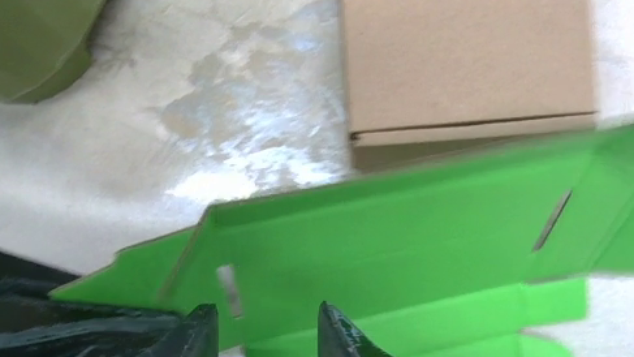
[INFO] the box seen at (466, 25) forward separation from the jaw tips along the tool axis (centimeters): 11.0
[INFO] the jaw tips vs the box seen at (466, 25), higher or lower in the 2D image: lower
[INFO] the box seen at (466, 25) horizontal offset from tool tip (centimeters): 7.6 right
